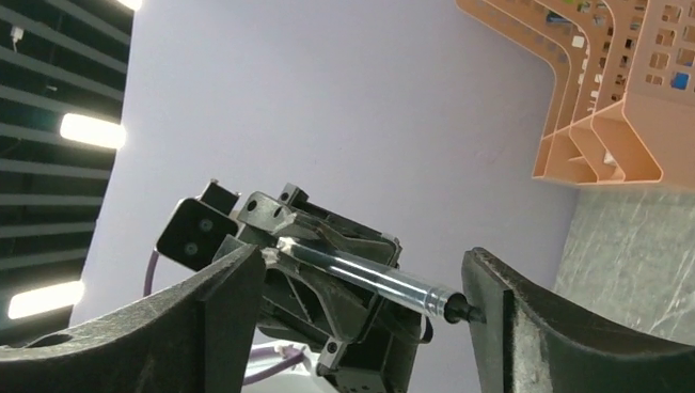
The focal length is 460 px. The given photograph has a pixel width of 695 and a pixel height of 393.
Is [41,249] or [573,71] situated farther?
[41,249]

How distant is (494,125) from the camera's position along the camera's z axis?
0.778 meters

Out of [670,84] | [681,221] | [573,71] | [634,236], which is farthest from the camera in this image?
[573,71]

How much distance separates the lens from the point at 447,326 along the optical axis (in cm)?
82.7

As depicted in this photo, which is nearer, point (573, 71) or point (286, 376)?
point (286, 376)

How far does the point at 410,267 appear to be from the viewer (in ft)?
2.703

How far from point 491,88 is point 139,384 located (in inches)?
30.83

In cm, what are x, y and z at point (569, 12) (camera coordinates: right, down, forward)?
(27.1, -22.5, 54.4)

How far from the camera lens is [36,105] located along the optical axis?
2.483 m

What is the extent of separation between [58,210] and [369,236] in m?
3.170

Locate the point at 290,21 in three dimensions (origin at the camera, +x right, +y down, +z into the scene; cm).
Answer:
(-9.9, -31.1, 83.3)

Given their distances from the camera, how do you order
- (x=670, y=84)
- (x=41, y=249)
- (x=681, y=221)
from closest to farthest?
1. (x=670, y=84)
2. (x=681, y=221)
3. (x=41, y=249)

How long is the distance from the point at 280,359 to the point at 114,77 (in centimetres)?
287.3

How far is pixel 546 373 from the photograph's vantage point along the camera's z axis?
70mm

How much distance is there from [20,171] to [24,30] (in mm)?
746

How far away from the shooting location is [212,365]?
4.19 inches

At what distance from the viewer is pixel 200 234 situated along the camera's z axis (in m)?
0.311

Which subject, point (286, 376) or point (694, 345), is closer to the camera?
point (694, 345)

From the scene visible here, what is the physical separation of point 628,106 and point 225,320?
399 millimetres

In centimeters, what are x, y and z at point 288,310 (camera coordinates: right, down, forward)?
(-3.2, 6.3, 26.0)

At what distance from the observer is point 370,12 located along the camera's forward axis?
805 mm

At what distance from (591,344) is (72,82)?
118.97 inches

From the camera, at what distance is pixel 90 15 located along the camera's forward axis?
2.532m
